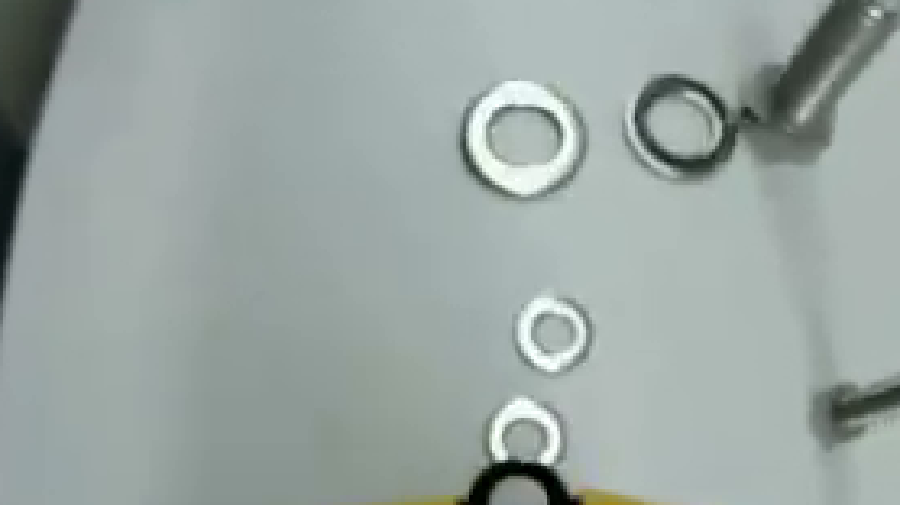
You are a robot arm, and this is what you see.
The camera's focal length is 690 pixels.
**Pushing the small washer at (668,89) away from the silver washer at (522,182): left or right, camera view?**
Right

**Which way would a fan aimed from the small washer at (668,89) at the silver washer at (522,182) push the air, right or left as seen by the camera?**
Left

